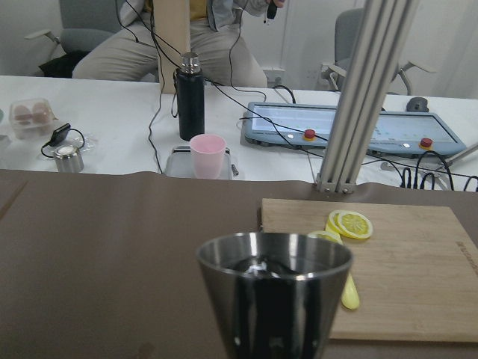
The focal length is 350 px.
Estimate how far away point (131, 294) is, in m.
0.456
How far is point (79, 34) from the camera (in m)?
2.122
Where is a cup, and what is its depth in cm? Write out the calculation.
Location: (208, 147)
Edge pixels: (192, 156), (223, 156)
Span in the image = 223 - 192 = 31 px
Actual span ~ 6.4 cm
Depth = focal length * actual span / span in the image = 350 * 6.4 / 31 = 72.3 cm
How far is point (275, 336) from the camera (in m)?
0.221
